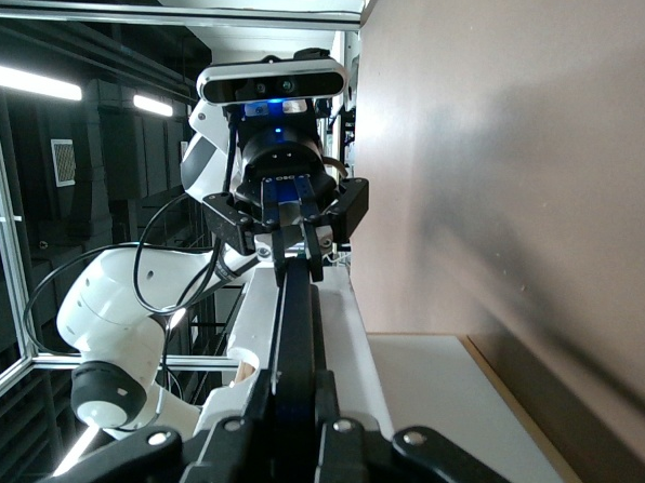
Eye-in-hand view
Q: I'm trying to figure out if the spot at pixel (311,183) or the spot at pixel (384,44) is closer to the camera. Which?
A: spot at pixel (311,183)
Q: I'm trying to figure out if the spot at pixel (517,283) or the spot at pixel (582,291) is closer to the camera. Which?
A: spot at pixel (582,291)
Q: I'm trying to figure out if the spot at pixel (90,271) or the spot at pixel (244,123) is closer to the camera. Which?
A: spot at pixel (244,123)
Q: Guess how far the spot at pixel (545,134) is from the lens. (in centimeters)
A: 27.4
